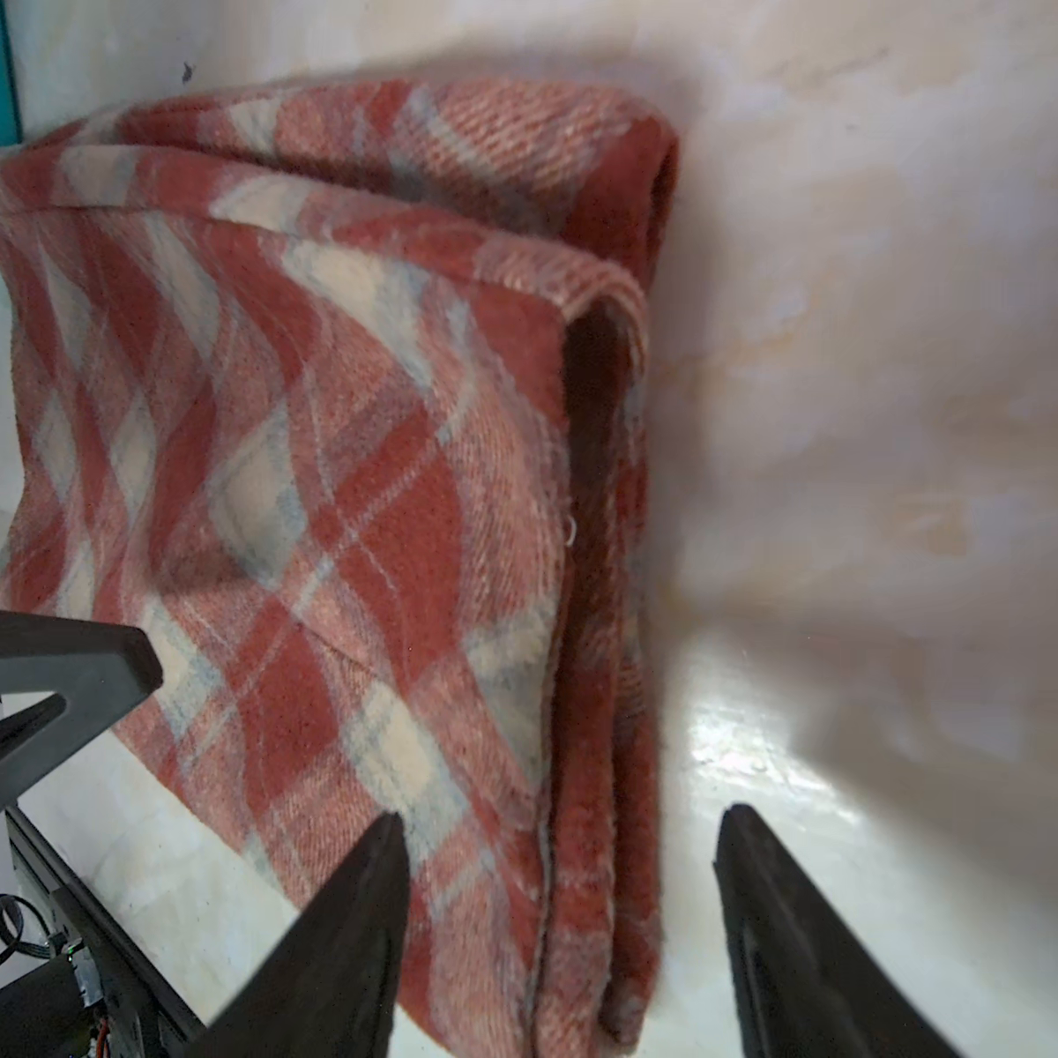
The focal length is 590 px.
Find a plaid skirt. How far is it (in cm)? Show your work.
Pixel: (306, 477)
Endpoints: (286, 897), (304, 83)
Span in the image = sqrt((304 - 286)^2 + (897 - 83)^2) = 814 px
Physical span ≈ 20.6 cm
Depth = focal length * physical span / span in the image = 590 * 20.6 / 814 = 14.9 cm
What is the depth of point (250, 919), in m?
0.267
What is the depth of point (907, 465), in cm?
9.2
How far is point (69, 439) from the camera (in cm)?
31.2
